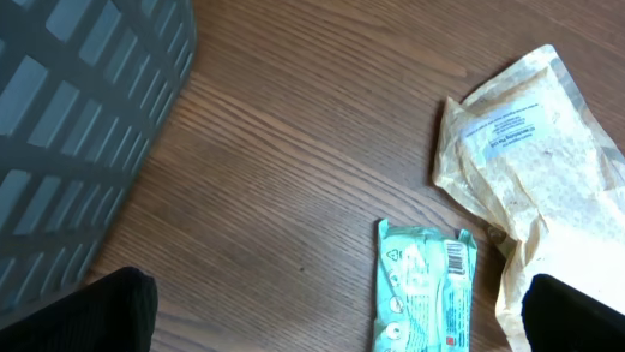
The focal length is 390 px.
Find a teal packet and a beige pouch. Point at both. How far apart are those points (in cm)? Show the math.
Teal packet: at (425, 268), depth ≈ 29.3 cm
Beige pouch: at (532, 166), depth ≈ 29.0 cm
Offset in the image plane ≈ 11.1 cm
Depth offset = 29.3 − 29.0 = 0.3 cm
Distance = √(offset in the image plane² + depth offset²) = √(11.1² + 0.3²) = 11.1 cm
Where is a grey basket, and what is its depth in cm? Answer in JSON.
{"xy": [73, 21], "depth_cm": 14.0}
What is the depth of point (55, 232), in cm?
19.6
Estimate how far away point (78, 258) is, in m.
0.248
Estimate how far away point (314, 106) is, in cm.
33.1
